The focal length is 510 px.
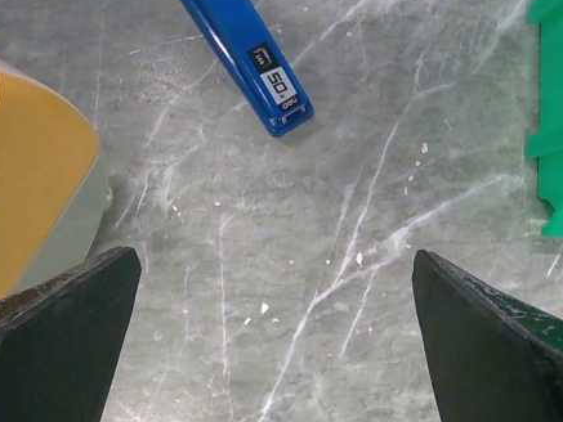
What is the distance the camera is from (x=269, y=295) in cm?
31.8

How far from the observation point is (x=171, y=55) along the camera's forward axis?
0.326 metres

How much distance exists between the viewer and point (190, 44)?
32.6cm

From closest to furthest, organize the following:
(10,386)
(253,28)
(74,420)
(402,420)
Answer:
1. (10,386)
2. (74,420)
3. (253,28)
4. (402,420)

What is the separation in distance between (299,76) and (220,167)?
0.257 feet

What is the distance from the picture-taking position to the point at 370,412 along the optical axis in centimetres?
31.5

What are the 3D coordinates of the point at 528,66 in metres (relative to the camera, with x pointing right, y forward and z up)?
(0.165, 0.328, 0.097)

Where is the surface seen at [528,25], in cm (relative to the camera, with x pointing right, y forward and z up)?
(16.6, 33.0, 12.5)

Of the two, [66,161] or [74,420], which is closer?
[74,420]

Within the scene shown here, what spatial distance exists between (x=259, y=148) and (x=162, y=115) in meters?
0.066

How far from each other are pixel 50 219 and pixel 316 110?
0.176 meters

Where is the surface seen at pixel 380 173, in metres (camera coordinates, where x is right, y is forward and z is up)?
(0.064, 0.323, 0.025)

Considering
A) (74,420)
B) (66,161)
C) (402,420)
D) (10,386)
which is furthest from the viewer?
(402,420)

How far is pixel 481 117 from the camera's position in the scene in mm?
326

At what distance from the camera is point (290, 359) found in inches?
12.44

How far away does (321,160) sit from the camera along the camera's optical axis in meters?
0.323

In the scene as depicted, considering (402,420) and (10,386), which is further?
(402,420)

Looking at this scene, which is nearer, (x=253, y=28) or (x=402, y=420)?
(x=253, y=28)

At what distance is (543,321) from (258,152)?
0.244 m

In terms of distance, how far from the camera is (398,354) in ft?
1.039

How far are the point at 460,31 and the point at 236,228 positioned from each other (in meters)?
0.197

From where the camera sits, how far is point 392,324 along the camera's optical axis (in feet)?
1.042

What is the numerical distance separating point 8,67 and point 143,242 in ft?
0.546
